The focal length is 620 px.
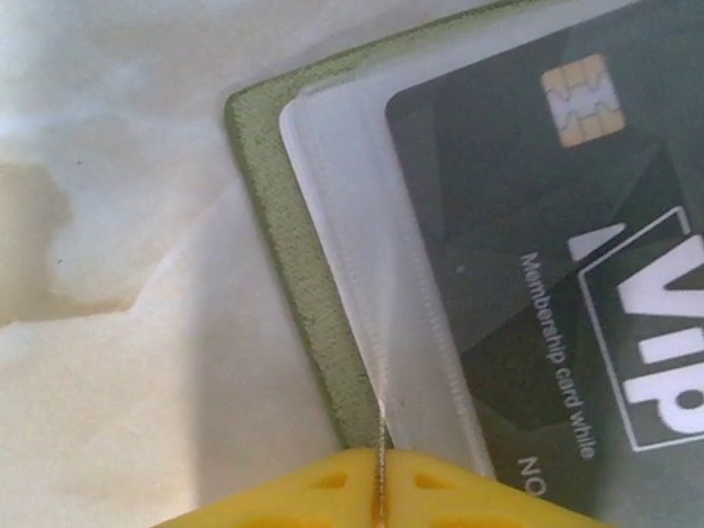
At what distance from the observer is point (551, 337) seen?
0.282 feet

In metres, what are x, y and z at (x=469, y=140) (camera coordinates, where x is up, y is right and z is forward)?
(0.018, 0.017, 0.088)

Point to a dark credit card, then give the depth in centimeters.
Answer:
[609,232], 8.4 centimeters

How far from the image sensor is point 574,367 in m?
0.09

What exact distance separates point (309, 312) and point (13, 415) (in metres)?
0.04

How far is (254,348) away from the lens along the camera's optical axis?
95 millimetres

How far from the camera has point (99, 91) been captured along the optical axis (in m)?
0.09

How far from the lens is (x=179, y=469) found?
0.298 ft

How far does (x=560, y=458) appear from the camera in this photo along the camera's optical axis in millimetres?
86

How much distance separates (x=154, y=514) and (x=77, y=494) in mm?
11

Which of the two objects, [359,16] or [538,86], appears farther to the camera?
[359,16]

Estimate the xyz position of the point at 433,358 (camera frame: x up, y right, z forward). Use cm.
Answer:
(-1.4, 1.2, 9.0)

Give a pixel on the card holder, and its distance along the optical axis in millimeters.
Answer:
[268, 171], 98 millimeters

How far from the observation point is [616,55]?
83mm

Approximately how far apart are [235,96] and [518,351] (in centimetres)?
5.9

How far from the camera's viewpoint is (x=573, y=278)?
8.5 cm
